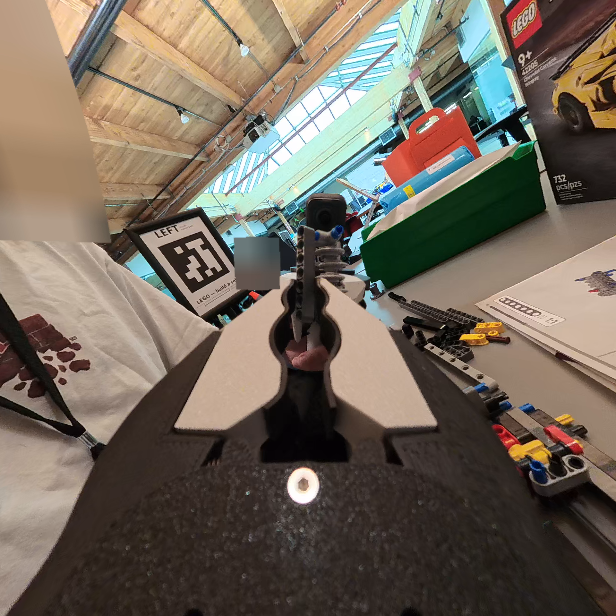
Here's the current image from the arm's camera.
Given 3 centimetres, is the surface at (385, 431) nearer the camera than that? no
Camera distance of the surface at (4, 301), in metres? The camera is 0.230 metres from the surface at (4, 301).
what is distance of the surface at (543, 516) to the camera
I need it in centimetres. Depth: 12.2 centimetres.
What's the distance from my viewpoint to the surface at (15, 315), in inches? 9.5 inches, roughly.
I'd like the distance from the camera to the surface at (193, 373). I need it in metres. Roughly 0.078 metres from the viewpoint.
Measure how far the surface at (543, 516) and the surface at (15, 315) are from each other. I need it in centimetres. The distance is about 41.3 centimetres.
